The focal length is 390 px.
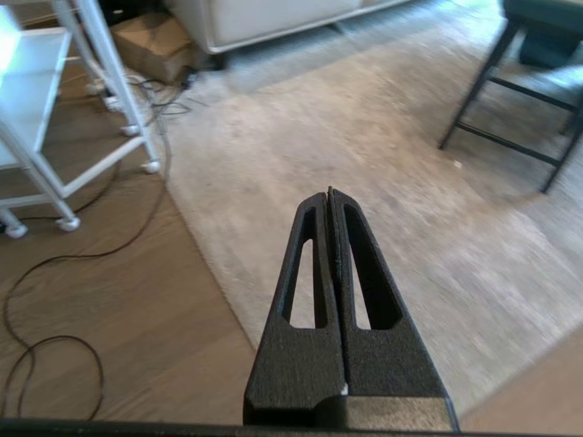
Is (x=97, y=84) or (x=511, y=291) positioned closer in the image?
(x=511, y=291)

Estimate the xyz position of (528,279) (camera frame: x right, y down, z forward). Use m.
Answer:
(0.715, 0.185, 1.171)

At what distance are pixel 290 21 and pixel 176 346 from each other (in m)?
1.39

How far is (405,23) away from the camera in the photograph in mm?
2031

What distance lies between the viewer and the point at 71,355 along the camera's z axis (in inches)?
42.30

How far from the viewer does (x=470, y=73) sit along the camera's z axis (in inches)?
69.96

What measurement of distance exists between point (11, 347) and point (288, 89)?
1.35 meters

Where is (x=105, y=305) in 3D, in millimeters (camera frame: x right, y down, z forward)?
(-545, 256, 1147)

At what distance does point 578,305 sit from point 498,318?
252mm

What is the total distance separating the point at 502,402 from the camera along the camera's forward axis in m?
0.96

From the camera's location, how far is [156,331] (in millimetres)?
1104

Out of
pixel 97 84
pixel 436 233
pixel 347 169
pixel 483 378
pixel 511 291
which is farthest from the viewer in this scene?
pixel 97 84

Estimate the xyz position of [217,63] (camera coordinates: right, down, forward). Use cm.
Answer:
(-34.6, -72.3, 182.9)

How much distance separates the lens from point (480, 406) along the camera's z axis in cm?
95.8

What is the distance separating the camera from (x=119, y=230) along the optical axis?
129.2 cm

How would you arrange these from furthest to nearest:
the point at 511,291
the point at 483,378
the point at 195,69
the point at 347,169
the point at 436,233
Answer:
the point at 195,69 → the point at 347,169 → the point at 436,233 → the point at 511,291 → the point at 483,378

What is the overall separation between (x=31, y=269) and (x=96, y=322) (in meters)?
0.30

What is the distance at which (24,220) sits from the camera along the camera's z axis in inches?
51.88

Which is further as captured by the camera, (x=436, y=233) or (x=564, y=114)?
(x=564, y=114)

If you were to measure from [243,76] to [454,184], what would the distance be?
3.369 ft

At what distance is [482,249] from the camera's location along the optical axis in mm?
1232

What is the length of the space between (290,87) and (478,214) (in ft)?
3.10

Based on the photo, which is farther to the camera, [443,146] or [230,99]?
[230,99]
